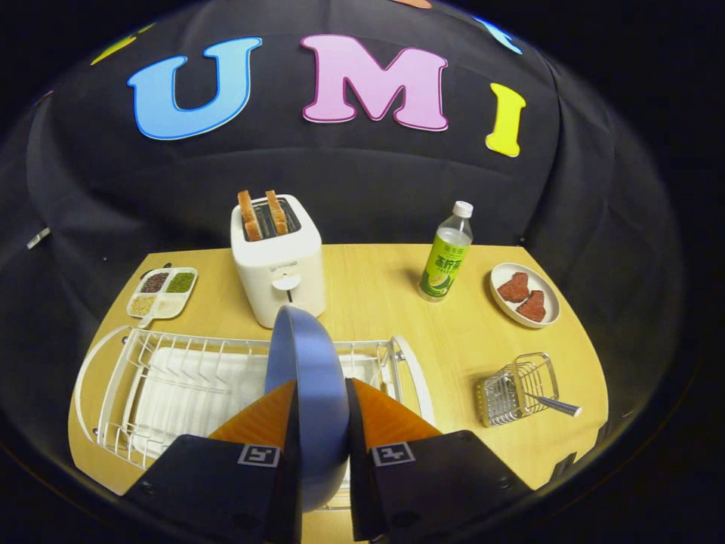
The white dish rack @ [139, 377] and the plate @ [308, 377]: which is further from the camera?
The white dish rack
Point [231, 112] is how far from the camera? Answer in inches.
13.7 inches
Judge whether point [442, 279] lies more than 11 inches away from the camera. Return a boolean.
True
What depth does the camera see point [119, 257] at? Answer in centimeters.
47.5 centimeters
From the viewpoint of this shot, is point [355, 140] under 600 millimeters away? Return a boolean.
True
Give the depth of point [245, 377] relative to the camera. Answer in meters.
0.296 meters
